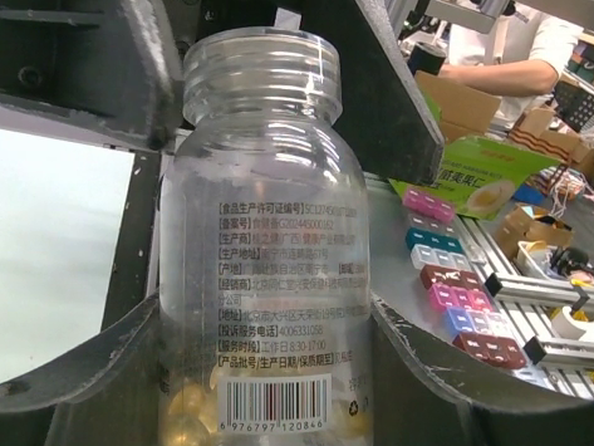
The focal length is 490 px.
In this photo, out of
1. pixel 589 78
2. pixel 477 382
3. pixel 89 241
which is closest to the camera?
pixel 477 382

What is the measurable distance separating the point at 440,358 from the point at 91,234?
56.7 centimetres

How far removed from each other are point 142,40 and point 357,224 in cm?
6.0

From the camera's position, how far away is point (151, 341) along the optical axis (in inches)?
4.05

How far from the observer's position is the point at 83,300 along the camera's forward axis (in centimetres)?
50.7

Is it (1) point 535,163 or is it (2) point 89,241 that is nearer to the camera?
(2) point 89,241

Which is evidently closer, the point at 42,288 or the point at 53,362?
the point at 53,362

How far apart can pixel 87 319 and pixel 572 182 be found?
3.707 meters

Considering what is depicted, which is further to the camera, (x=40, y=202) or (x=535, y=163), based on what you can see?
(x=535, y=163)

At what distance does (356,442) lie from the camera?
104 millimetres

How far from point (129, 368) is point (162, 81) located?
0.170 feet

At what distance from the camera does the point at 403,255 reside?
30.12 inches

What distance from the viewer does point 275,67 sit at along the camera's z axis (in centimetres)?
10.9

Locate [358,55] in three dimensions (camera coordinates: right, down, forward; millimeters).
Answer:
(19, -52, 153)

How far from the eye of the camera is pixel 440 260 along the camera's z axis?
2.448 ft

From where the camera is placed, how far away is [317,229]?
0.343 feet

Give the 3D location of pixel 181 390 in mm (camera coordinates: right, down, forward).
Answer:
(-25, 36, 103)

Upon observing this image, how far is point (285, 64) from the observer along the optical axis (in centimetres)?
11.0

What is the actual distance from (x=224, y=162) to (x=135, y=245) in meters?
0.532

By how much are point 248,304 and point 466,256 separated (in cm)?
77.4

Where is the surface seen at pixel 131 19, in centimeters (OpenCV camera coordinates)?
(-3.1, -3.8, 9.0)

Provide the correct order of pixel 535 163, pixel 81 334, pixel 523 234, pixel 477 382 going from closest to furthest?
pixel 477 382, pixel 81 334, pixel 535 163, pixel 523 234

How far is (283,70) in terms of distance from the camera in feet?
0.360
